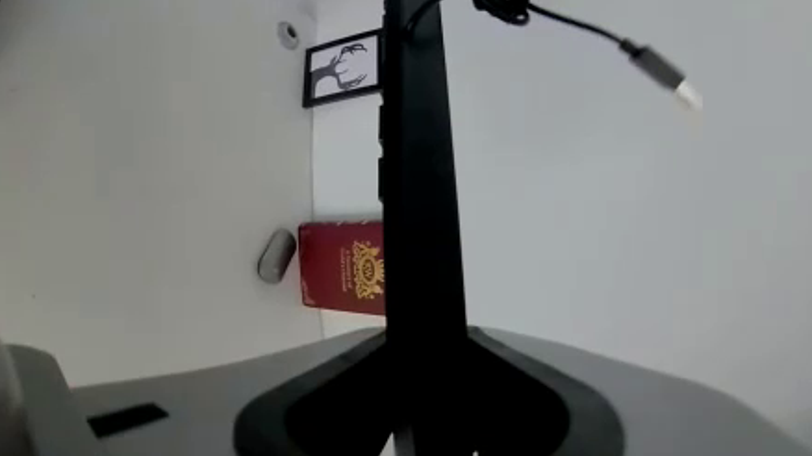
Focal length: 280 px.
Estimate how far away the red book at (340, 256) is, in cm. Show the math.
Real size ~ 17.0 cm
Endpoints: (340, 223), (342, 311)
Size in pixels = sqrt((342 - 340)**2 + (311 - 223)**2) = 88 px
Distance = focal length * real size / size in pixels = 280 * 17.0 / 88 = 54.1 cm
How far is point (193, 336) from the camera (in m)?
0.307
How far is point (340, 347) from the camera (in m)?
0.086
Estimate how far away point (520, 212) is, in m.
0.458
